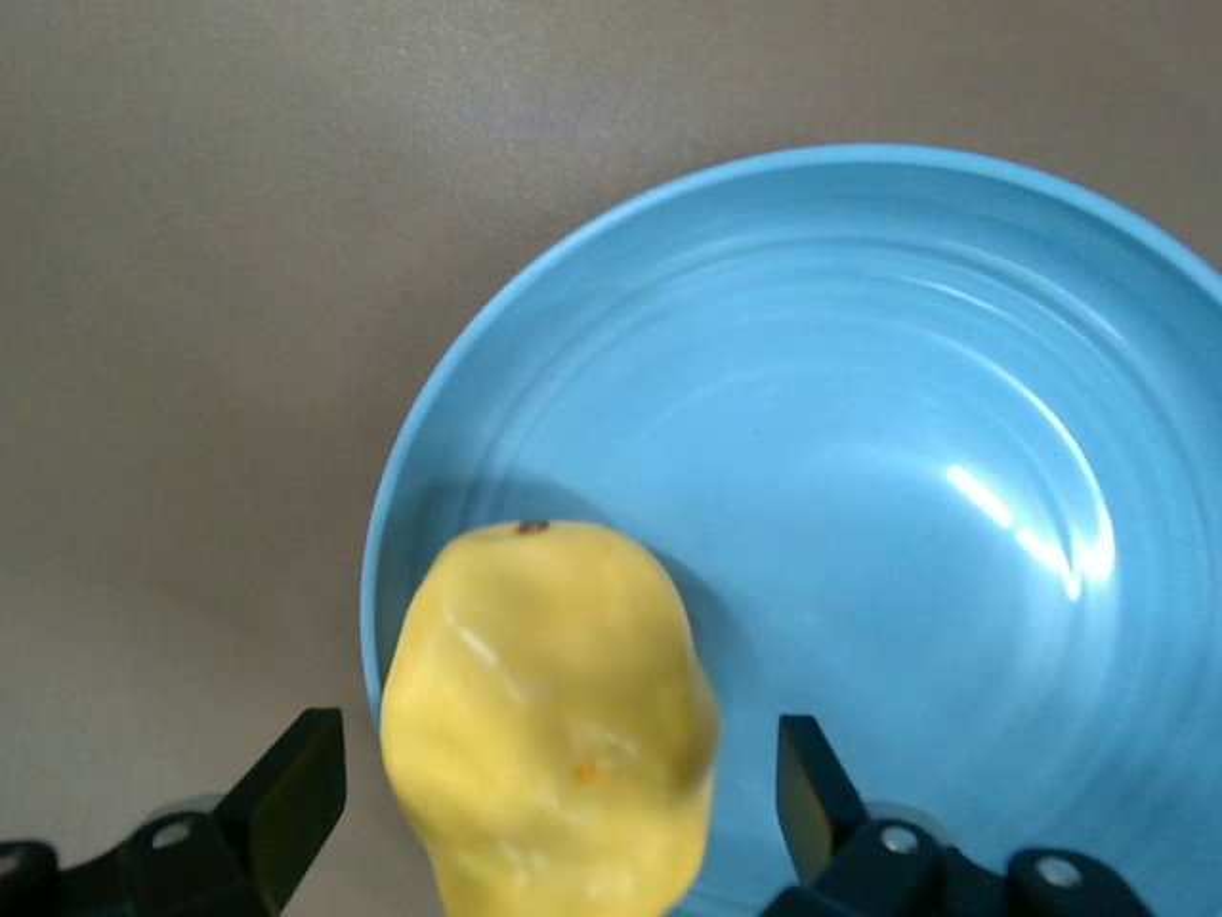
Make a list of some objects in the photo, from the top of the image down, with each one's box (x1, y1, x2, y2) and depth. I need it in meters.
- blue plate: [361, 145, 1222, 917], 0.164 m
- yellow fruit: [380, 522, 718, 917], 0.126 m

